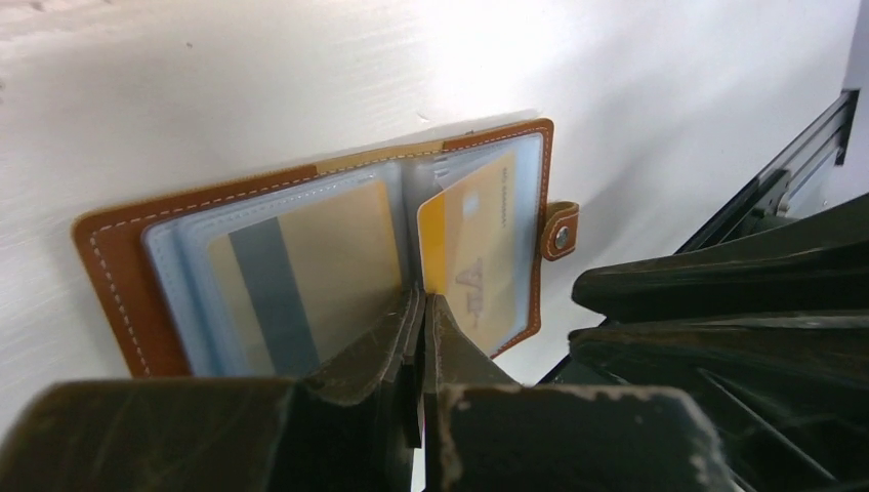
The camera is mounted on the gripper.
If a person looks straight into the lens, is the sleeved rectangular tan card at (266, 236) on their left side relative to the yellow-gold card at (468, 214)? no
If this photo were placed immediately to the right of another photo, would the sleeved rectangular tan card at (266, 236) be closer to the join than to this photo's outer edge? yes
